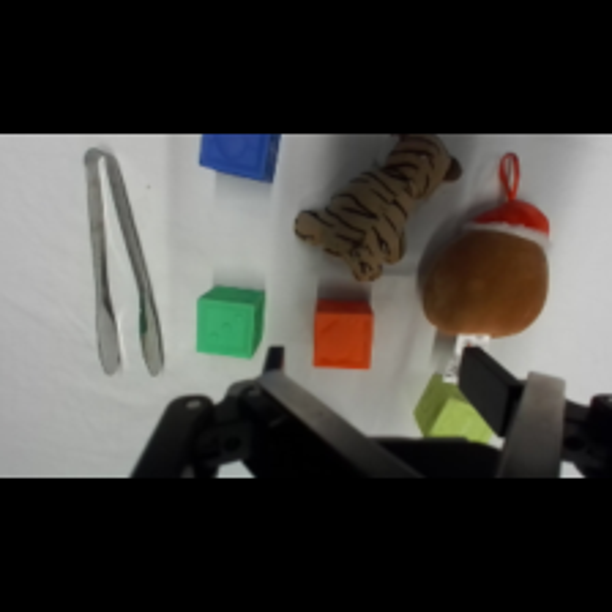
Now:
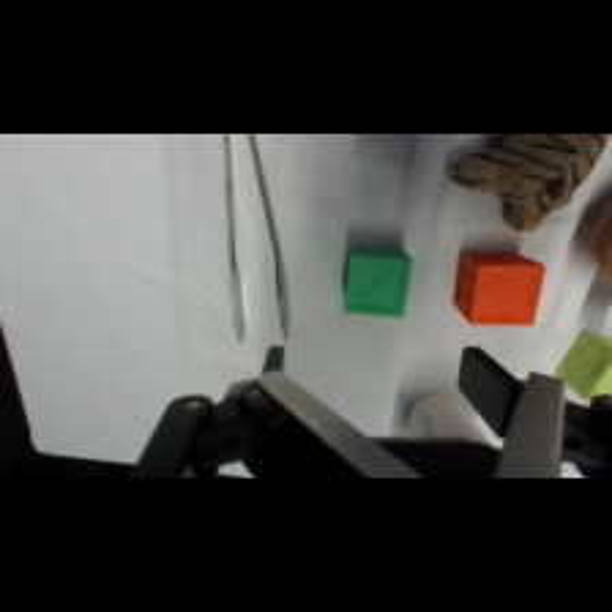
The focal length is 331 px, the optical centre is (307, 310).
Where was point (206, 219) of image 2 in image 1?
[78, 256]
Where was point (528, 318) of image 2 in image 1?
[365, 362]
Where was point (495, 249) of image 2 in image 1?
[349, 296]
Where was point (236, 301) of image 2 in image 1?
[110, 336]
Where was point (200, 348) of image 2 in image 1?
[77, 380]
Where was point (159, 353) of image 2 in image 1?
[35, 385]
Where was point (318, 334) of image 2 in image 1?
[191, 370]
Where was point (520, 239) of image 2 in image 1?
[369, 287]
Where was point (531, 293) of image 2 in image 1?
[364, 339]
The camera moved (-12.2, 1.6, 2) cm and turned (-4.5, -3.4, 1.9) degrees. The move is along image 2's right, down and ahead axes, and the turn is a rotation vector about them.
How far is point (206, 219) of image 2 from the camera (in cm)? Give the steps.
In image 1: (78, 256)
Lens distortion: small
Corrected for the turn = (78, 256) rotated by (4.5, 3.4, -1.9) degrees = (101, 239)
Parallax in x = 101 − 206 = -105 px
Pixels from centre = 101 − 307 = -206 px
Depth = (focal length × move right − pixels from centre × move ahead) / parallax = (331 × (-12.2) − (-206) × 2) / (-105) = (-4038.2 − (-412)) / (-105) = -3626.2 / (-105) = 34.5 cm
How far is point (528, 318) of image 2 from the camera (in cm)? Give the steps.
In image 1: (365, 362)
Lens distortion: small
Corrected for the turn = (365, 362) rotated by (4.5, 3.4, -1.9) degrees = (386, 334)
Parallax in x = 386 − 528 = -142 px
Pixels from centre = 386 − 307 = 79 px
Depth = (focal length × move right − pixels from centre × move ahead) / parallax = (331 × (-12.2) − 79 × 2) / (-142) = (-4038.2 − 158) / (-142) = -4196.2 / (-142) = 29.6 cm
